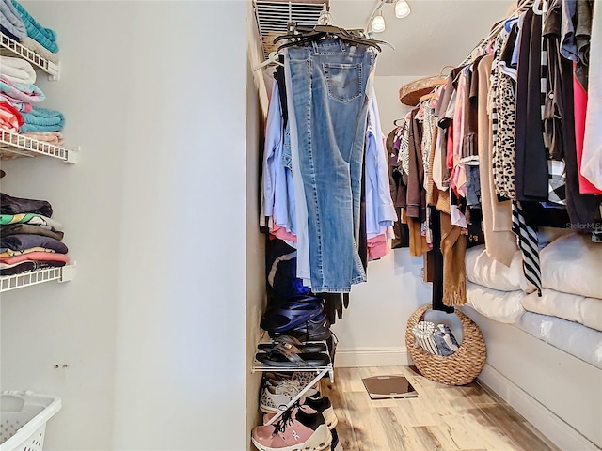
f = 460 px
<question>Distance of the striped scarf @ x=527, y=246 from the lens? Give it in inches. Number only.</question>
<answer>72.7</answer>
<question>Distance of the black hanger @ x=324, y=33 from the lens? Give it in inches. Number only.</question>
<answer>67.8</answer>
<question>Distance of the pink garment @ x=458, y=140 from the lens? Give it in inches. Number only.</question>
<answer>81.5</answer>
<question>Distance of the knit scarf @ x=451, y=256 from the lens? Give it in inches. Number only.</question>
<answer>105.4</answer>
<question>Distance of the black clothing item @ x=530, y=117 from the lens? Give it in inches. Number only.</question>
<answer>60.2</answer>
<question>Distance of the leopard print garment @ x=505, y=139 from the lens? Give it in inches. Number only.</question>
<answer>65.1</answer>
